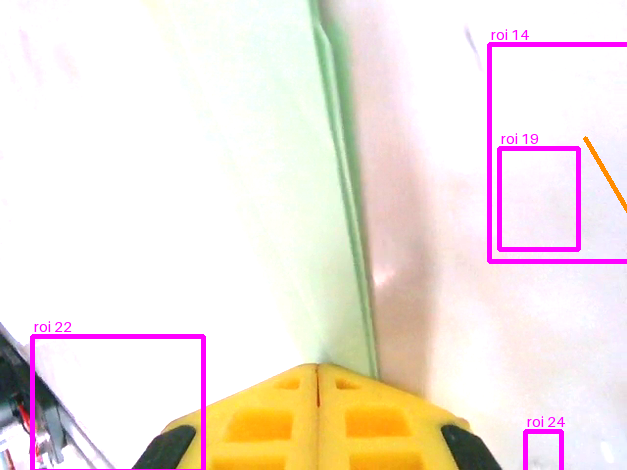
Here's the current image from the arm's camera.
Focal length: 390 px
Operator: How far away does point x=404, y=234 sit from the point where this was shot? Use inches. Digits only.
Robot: 2.7
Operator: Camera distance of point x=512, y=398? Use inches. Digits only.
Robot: 2.5
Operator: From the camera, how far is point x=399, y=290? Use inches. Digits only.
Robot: 2.9
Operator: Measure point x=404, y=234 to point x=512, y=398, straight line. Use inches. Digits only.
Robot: 1.3
